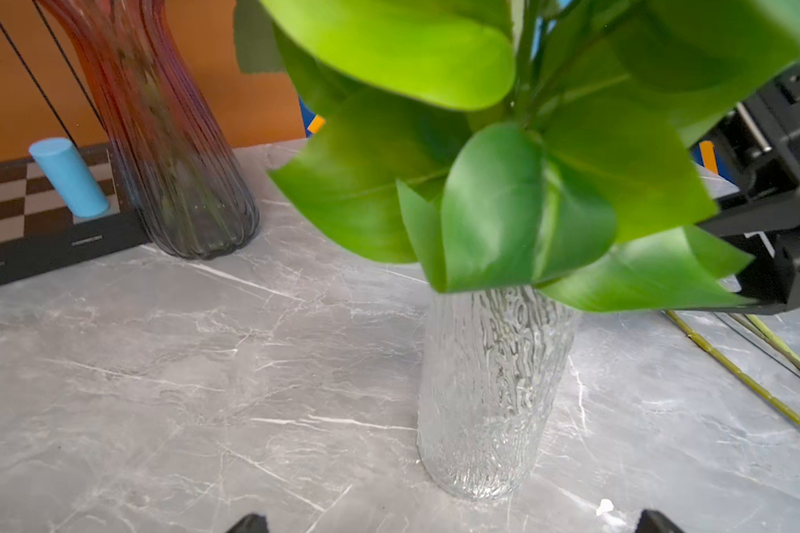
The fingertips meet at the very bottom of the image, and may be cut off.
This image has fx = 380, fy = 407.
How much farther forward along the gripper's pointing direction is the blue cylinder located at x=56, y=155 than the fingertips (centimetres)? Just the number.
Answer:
28.0
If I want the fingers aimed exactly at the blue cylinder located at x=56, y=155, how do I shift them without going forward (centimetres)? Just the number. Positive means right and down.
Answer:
-33.5, -5.8
